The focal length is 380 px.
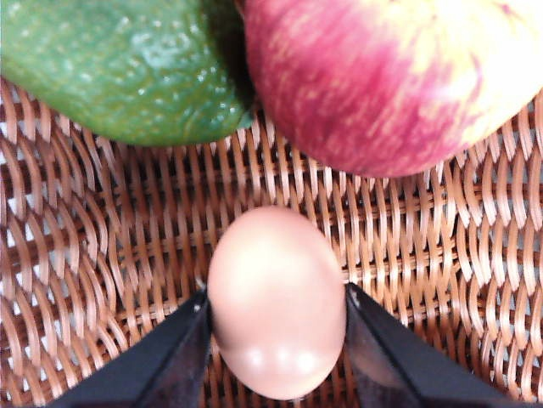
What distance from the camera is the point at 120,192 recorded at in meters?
0.140

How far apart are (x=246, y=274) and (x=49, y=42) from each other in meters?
0.072

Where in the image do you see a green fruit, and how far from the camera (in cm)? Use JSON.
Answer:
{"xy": [119, 68], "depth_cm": 8.8}

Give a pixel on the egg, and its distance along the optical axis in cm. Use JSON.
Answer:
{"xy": [276, 302], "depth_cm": 10.7}

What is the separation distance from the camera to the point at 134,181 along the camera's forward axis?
0.140m

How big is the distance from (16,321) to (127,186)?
54 millimetres

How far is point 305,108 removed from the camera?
80 mm

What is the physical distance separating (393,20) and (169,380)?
0.272ft

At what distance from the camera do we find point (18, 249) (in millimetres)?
113

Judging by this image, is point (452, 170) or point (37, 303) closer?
point (37, 303)

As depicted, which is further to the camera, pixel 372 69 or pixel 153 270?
pixel 153 270

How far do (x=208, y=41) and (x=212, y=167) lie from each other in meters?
0.054

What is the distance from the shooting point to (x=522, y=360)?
5.17 inches

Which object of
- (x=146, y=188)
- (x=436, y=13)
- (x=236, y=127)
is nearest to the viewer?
(x=436, y=13)

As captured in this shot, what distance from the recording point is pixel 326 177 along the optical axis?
14.1 cm

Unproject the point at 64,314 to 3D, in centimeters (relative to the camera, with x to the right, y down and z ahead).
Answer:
(-7.0, 3.6, 12.4)

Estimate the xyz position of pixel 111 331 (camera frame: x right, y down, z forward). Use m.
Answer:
(-0.063, 0.047, 0.143)

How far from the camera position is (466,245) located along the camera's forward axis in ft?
0.470

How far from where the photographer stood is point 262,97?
93mm
